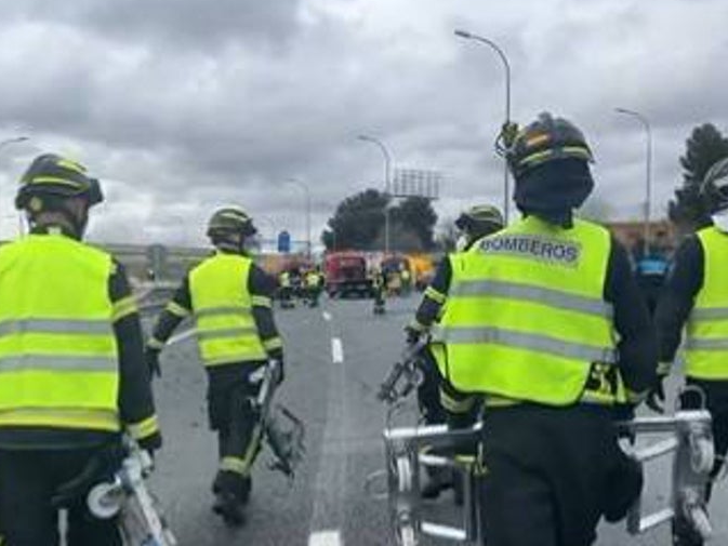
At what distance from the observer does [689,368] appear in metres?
6.68

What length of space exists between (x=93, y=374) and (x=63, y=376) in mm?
109

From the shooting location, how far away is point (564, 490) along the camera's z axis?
4.76 m

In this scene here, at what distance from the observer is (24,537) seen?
5222 millimetres

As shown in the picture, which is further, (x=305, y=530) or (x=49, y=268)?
(x=305, y=530)

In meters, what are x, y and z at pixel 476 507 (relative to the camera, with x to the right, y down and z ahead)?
(0.39, 0.82, 5.08)

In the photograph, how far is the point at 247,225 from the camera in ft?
32.0

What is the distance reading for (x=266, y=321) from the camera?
9488 mm

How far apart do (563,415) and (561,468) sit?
0.57 ft

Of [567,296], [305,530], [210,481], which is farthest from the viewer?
[210,481]

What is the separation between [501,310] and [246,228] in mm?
4984

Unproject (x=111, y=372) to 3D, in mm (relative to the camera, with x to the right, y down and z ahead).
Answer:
(-920, 363, 5313)

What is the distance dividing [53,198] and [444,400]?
1.64 m

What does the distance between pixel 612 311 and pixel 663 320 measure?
1685mm

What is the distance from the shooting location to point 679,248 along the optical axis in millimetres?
6825

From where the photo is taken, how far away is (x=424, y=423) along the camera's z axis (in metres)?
10.2

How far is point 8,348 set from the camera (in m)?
5.28

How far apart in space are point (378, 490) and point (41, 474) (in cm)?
415

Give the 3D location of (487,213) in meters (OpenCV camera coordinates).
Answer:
(0.85, -0.41, 10.01)

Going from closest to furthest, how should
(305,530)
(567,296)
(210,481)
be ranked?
(567,296), (305,530), (210,481)

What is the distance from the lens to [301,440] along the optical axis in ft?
35.4

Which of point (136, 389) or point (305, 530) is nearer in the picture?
point (136, 389)

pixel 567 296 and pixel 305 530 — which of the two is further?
pixel 305 530
